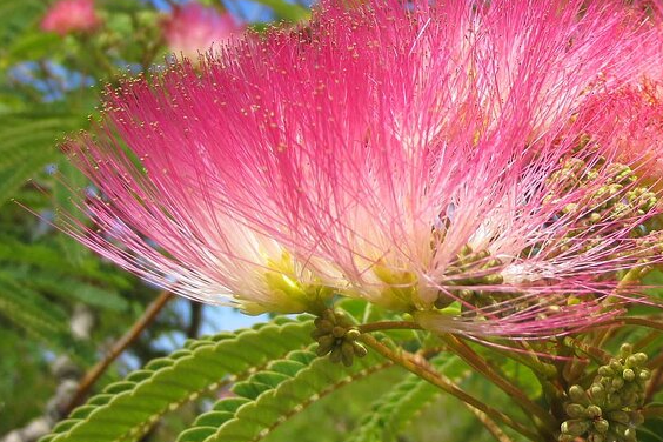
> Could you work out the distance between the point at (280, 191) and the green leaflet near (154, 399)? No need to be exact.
2 inches
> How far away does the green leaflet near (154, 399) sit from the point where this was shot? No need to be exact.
7 inches
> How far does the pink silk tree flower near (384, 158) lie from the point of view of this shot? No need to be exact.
5 inches
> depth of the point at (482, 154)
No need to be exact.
5 inches
